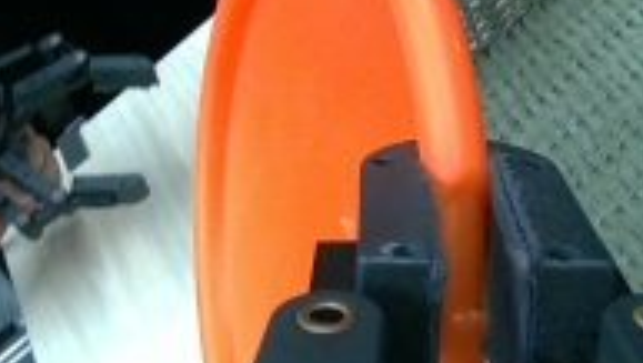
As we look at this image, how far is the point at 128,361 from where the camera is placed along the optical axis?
0.478 metres

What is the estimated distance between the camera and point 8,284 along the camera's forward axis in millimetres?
1652

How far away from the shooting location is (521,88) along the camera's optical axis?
0.426 metres

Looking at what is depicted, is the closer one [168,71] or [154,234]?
[154,234]

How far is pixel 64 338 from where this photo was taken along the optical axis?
51.5 centimetres

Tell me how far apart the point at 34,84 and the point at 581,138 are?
1.080ft

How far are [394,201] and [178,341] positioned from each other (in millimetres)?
403

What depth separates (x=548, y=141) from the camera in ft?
1.317

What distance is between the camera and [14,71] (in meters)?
0.463

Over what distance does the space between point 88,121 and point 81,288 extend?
0.532 feet

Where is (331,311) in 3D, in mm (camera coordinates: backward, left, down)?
(-72, -1, 13)

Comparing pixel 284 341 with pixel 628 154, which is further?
pixel 628 154

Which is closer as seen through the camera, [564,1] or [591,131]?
[591,131]

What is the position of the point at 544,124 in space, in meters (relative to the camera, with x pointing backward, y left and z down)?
(-0.407, -0.129, -0.033)

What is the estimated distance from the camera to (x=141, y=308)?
0.496 meters

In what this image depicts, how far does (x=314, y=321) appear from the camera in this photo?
70 mm

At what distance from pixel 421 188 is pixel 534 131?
33.8cm

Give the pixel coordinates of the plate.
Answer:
[318,111]
